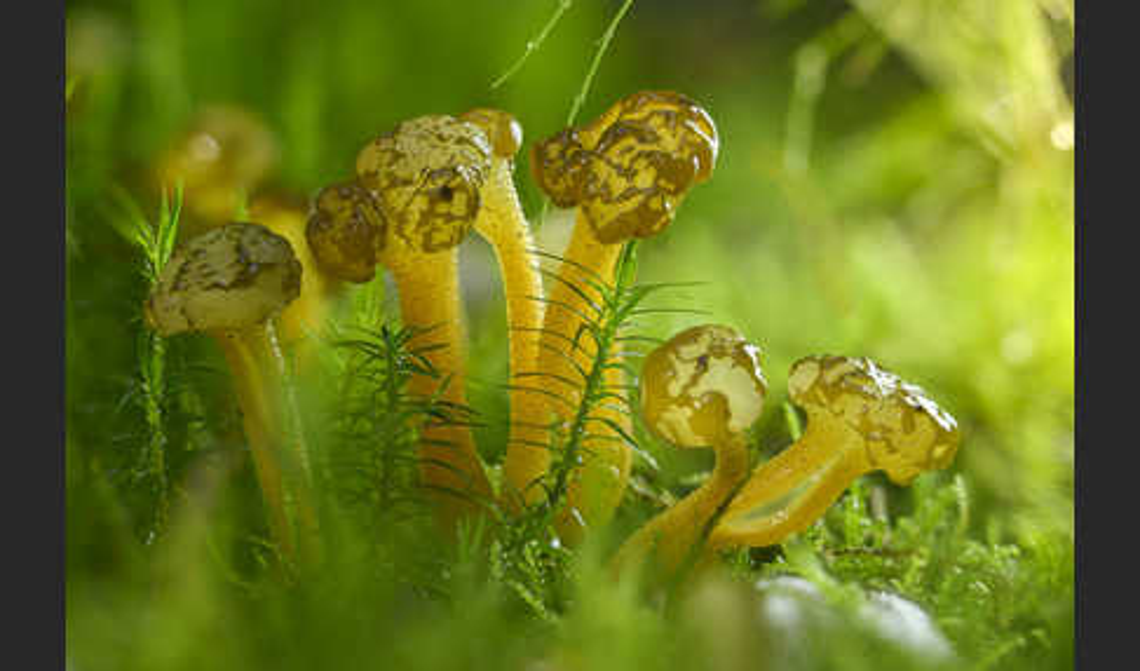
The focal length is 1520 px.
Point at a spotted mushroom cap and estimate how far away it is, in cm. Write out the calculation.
Pixel: (629, 163)
Edge pixels: (550, 195), (714, 130)
Size in pixels = √((714 - 550)² + (195 - 130)²) = 176 px
Real size ≈ 1.9 cm
Depth = focal length × real size / size in pixels = 1520 × 1.9 / 176 = 16.4 cm
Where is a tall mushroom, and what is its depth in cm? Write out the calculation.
Pixel: (608, 214)
Edge pixels: (561, 533), (641, 92)
Size in pixels = √((641 - 561)² + (533 - 92)²) = 448 px
Real size ≈ 4.8 cm
Depth = focal length × real size / size in pixels = 1520 × 4.8 / 448 = 16.3 cm
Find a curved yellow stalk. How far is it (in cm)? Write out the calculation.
Pixel: (449, 362)
Edge pixels: (421, 254), (453, 524)
Size in pixels = √((453 - 421)² + (524 - 254)²) = 272 px
Real size ≈ 3.1 cm
Depth = focal length × real size / size in pixels = 1520 × 3.1 / 272 = 17.3 cm
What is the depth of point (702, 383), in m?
0.156
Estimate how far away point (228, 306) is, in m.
0.153
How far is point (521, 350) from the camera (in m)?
0.178
